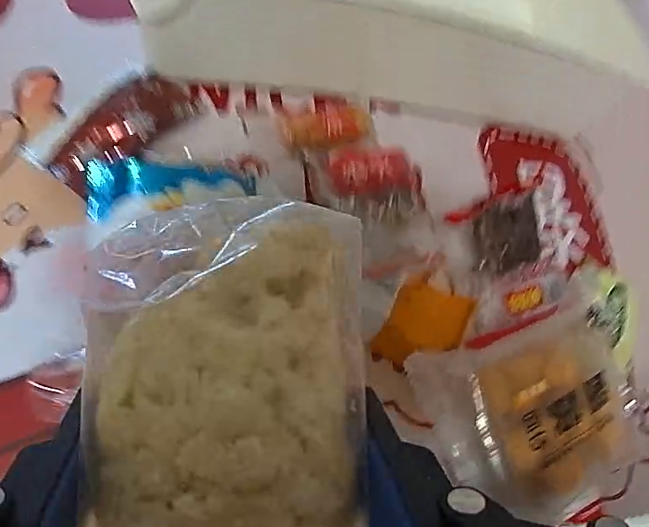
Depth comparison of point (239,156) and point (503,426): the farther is point (239,156).
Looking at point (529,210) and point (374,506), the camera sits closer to point (374,506).
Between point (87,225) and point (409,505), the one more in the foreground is point (409,505).
